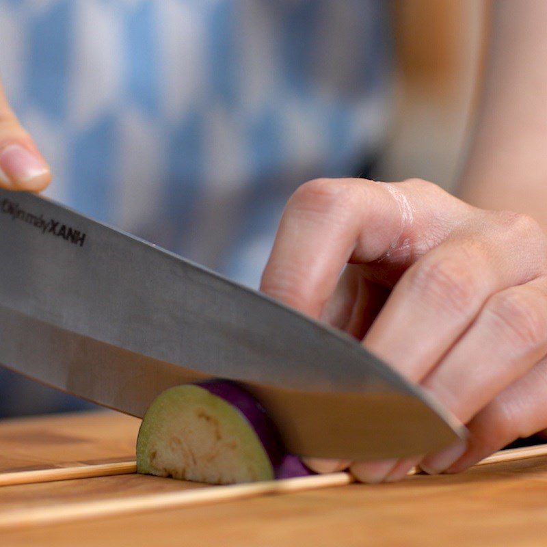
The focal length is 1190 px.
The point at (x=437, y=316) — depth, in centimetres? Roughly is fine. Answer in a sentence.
From where the picture was taken, the point at (x=437, y=316) is about 35 cm away.
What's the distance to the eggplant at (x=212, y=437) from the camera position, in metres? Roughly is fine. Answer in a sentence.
The eggplant at (x=212, y=437) is at a depth of 0.35 m.
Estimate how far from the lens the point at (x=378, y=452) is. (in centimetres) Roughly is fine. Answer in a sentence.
The range from the camera to the point at (x=378, y=452) is 34 cm.
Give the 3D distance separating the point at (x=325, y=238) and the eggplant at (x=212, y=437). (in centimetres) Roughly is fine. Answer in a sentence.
As the crow flies, the point at (x=325, y=238) to the eggplant at (x=212, y=437) is 7 cm.
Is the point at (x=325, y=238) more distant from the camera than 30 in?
No.
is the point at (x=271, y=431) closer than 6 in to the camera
No.
